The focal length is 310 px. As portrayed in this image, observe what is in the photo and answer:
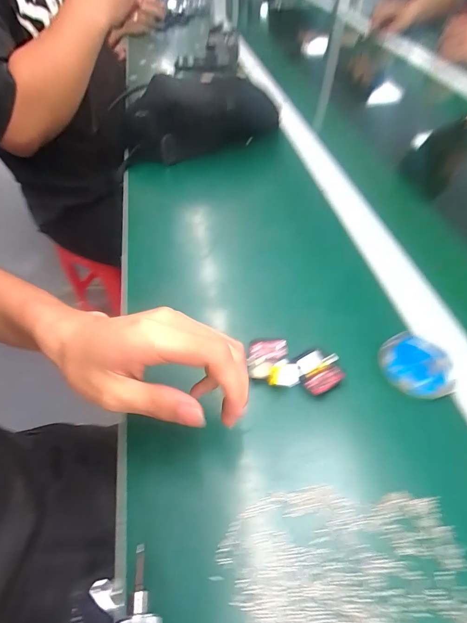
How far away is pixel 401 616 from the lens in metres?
0.178

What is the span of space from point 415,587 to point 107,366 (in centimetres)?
24.3

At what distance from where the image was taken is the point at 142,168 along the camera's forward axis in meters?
0.520

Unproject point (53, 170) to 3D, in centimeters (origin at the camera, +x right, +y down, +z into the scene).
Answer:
(-37.7, -28.7, 66.5)

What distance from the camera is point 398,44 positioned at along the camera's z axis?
993mm

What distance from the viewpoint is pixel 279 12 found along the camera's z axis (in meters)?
1.538

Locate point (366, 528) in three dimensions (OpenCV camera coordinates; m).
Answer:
(0.095, 0.156, 0.207)

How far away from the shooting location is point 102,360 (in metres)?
0.174

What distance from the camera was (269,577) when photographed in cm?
18.9

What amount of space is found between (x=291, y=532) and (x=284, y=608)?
1.66 inches

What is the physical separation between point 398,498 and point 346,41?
1.729 m

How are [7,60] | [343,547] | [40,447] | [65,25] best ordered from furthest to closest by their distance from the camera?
[65,25], [7,60], [40,447], [343,547]

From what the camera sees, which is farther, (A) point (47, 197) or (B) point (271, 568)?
(A) point (47, 197)

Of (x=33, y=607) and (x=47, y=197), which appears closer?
(x=33, y=607)

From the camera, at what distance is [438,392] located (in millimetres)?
272

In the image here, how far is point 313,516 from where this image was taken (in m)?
0.213

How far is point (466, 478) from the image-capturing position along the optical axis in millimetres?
249

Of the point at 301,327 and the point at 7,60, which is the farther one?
the point at 7,60

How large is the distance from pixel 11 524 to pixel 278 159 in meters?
0.560

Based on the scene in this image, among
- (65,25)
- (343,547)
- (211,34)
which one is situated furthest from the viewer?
(211,34)

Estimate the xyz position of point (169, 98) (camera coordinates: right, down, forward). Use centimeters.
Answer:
(-9.8, -31.9, 50.1)

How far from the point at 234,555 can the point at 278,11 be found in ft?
6.608

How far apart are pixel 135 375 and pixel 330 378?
176 millimetres
